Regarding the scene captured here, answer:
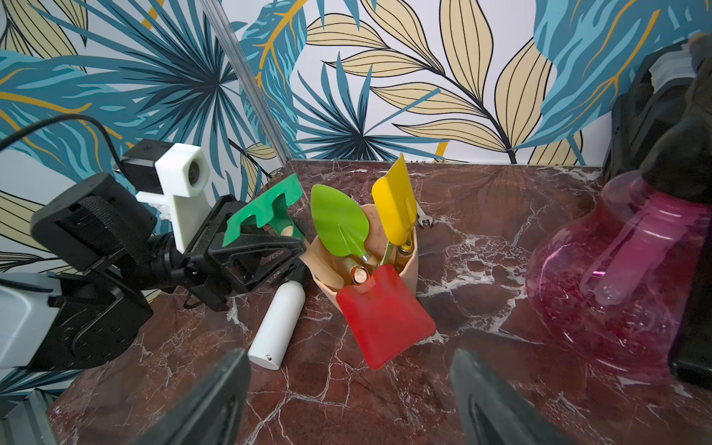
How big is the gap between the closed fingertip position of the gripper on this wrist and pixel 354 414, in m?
0.26

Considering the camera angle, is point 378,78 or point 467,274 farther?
point 378,78

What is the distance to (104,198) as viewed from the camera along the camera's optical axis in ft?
0.71

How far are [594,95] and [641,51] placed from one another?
0.213 ft

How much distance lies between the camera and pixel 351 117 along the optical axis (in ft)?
2.15

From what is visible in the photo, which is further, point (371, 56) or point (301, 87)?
point (301, 87)

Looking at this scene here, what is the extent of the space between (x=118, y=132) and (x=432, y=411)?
0.70 meters

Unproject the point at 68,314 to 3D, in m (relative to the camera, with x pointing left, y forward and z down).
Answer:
(0.236, 0.209, 0.075)

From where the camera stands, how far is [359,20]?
50.1 centimetres

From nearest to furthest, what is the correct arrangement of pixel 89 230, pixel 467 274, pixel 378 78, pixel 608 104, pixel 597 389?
1. pixel 89 230
2. pixel 597 389
3. pixel 467 274
4. pixel 608 104
5. pixel 378 78

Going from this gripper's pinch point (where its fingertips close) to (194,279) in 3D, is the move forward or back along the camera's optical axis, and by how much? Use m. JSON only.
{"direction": "forward", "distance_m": 0.128}

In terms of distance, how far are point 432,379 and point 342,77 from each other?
1.925 ft

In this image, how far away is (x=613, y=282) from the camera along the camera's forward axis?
227 millimetres

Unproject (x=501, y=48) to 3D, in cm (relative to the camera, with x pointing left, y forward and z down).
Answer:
(-26.1, 43.0, -27.4)

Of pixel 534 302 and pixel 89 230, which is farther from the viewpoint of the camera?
pixel 534 302

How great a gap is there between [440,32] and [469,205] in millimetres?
299

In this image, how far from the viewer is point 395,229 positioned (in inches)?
10.32

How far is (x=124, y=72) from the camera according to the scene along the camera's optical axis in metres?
0.50

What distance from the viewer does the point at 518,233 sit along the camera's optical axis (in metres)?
0.40

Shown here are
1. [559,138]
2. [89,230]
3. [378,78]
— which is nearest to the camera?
[89,230]

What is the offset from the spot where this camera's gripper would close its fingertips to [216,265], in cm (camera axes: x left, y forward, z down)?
(12.2, 13.3, -1.1)

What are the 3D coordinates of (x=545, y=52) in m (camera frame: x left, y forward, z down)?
(-0.321, 0.408, -0.254)

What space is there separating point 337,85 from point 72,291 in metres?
0.58

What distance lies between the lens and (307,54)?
60.0 cm

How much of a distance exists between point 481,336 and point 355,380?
0.17 meters

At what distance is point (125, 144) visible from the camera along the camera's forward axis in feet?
1.69

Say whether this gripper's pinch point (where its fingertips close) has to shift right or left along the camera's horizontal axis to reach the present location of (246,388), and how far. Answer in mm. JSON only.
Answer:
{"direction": "left", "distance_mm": 40}
